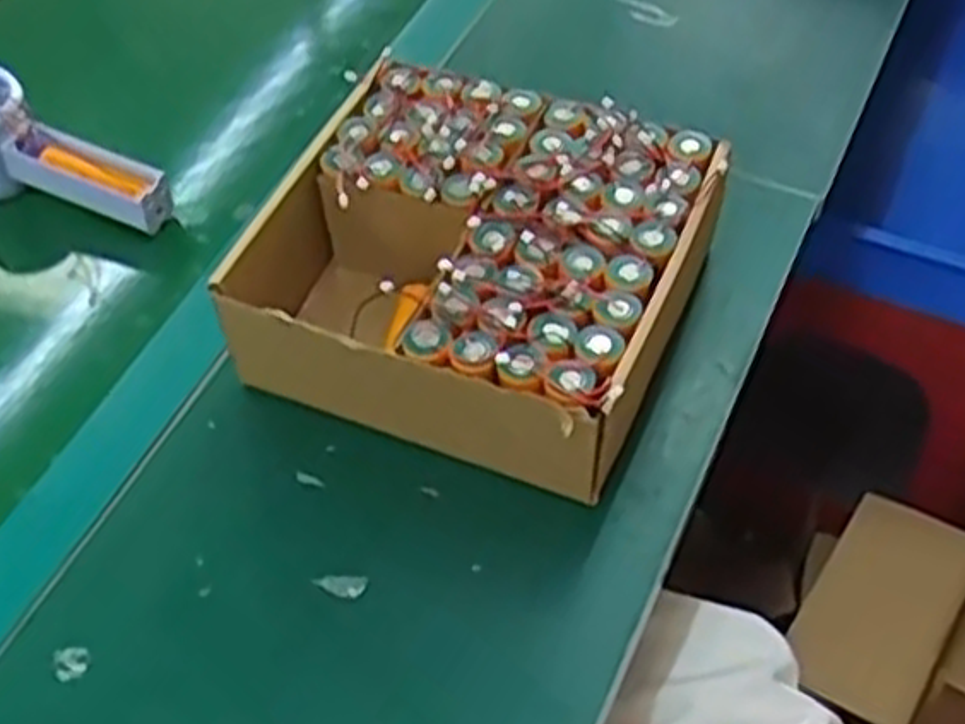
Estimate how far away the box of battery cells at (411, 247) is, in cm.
55.9
